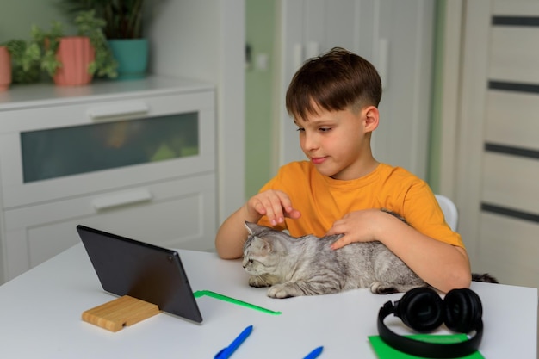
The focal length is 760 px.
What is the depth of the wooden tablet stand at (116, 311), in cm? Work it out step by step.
Edge pixels: (81, 319), (160, 310)
Real span ≈ 13.0 cm
Apparent span = √((160 − 81)² + (319 − 310)²) = 80 px
Depth = focal length × real span / apparent span = 760 × 13.0 / 80 = 123.5 cm
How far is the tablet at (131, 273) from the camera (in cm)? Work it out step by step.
Edge pixels: (76, 226), (202, 320)
Real span ≈ 26.1 cm
Apparent span = √((202 − 76)² + (320 − 226)²) = 157 px
Depth = focal length × real span / apparent span = 760 × 26.1 / 157 = 126.3 cm
